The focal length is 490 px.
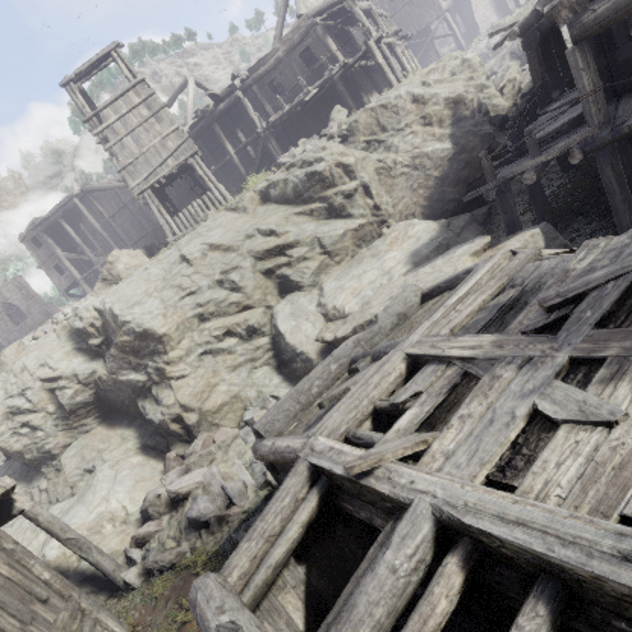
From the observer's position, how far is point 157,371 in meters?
15.9

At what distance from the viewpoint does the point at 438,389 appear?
19.4ft

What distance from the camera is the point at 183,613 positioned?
388 inches

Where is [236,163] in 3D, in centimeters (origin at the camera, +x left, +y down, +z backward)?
(478, -880, -2986)

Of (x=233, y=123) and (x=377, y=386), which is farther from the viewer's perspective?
(x=233, y=123)

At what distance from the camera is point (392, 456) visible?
5.00 m

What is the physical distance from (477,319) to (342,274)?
1027 cm

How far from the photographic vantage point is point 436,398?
574 cm

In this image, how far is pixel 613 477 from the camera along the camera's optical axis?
3528 mm

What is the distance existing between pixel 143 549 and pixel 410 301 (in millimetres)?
9897

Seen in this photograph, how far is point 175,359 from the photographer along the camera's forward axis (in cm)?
1565

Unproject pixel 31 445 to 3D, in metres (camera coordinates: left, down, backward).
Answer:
(11.03, 5.03, -17.79)

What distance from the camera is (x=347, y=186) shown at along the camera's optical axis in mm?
18609

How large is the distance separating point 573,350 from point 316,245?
529 inches

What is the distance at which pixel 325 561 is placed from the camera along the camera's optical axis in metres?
6.10

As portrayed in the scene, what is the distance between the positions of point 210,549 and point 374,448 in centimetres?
806

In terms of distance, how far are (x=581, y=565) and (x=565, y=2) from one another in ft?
38.3

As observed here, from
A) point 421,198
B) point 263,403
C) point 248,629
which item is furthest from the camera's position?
point 421,198

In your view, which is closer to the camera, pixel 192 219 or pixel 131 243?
pixel 192 219

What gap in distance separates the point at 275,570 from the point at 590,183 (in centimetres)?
1598

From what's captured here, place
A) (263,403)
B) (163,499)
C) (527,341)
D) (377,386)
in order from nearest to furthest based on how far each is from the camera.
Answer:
1. (527,341)
2. (377,386)
3. (163,499)
4. (263,403)

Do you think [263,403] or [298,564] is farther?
[263,403]

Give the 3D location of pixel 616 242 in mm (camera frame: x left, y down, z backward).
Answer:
(-3859, -903, -6656)
